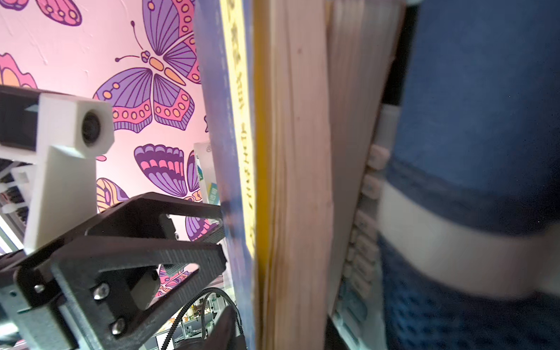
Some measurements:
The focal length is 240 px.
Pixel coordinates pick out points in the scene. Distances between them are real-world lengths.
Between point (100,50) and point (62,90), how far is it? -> Approx. 8.5 cm
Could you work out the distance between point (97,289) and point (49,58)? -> Approx. 40.0 cm
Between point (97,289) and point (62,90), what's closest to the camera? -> Point (97,289)
